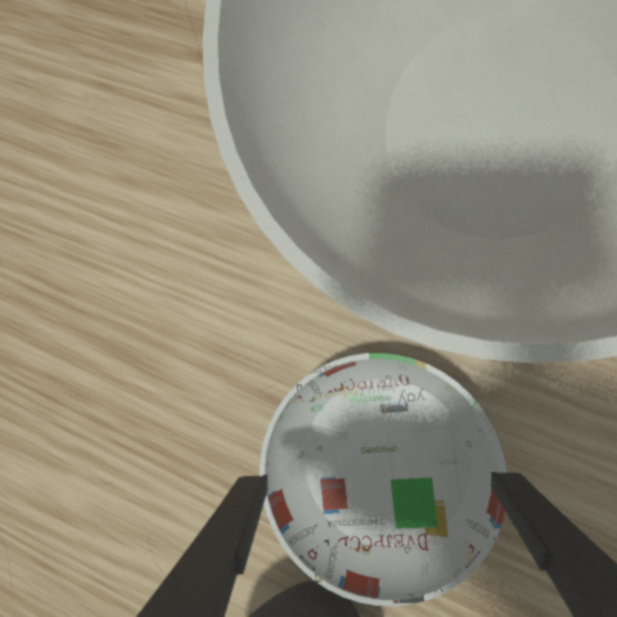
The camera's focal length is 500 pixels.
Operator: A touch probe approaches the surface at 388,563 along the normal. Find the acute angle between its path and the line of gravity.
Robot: 53 deg.
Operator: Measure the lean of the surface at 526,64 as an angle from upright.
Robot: 90 deg.
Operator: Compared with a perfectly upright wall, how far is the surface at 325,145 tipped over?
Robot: 44 deg.
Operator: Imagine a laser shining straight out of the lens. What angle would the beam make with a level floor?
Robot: 74 deg.
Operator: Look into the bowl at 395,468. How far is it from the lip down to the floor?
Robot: 1.9 cm.
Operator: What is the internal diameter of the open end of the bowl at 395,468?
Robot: 7.8 cm.
